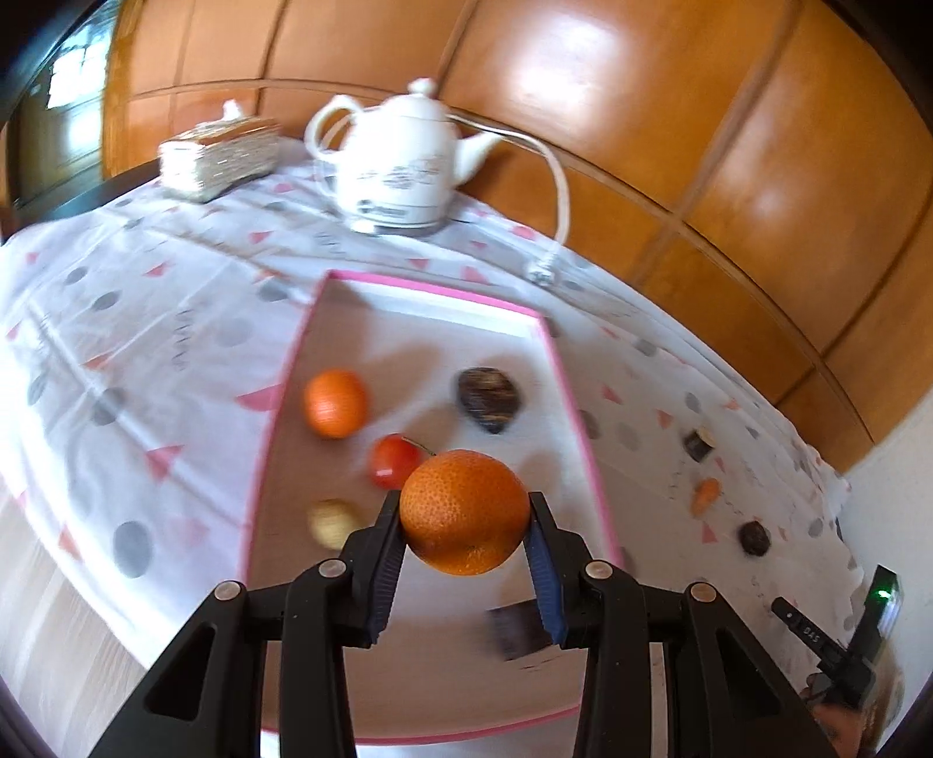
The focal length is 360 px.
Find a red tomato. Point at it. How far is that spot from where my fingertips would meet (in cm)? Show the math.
Where the fingertips would meet: pixel (463, 499), depth ≈ 13.1 cm
Red tomato: pixel (393, 459), depth ≈ 17.9 cm
Ahead = object depth − fingertip depth = 17.9 − 13.1 = 4.8 cm
Right of the fingertips ≈ -3.5 cm
Down from the fingertips ≈ -0.8 cm
Distance = √(ahead² + right² + down²) = √(4.8² + (-3.5)² + (-0.8)²) = 6.0 cm
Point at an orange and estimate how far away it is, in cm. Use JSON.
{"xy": [465, 511], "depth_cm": 9.1}
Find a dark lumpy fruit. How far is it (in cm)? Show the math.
Location: (487, 396)
Opposite edges: (460, 372), (513, 417)
Size in the image = √((513 − 460)² + (417 − 372)²) = 70 px
Real size ≈ 4.6 cm
Depth = focal length × real size ÷ size in the image = 360 × 4.6 ÷ 70 = 23.7 cm
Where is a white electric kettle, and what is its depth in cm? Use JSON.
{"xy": [403, 159], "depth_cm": 31.3}
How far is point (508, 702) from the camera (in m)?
0.134
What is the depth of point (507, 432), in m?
0.246
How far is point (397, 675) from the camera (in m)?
0.130
